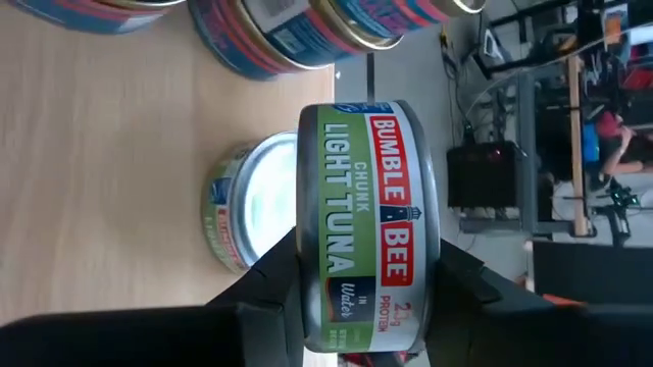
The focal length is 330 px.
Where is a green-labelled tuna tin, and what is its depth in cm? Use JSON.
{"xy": [364, 204], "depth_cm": 8.0}
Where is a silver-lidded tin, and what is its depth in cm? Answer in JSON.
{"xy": [250, 220], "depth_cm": 16.2}
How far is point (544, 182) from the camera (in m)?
2.43
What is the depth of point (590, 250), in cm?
335.4
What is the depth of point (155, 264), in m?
0.16
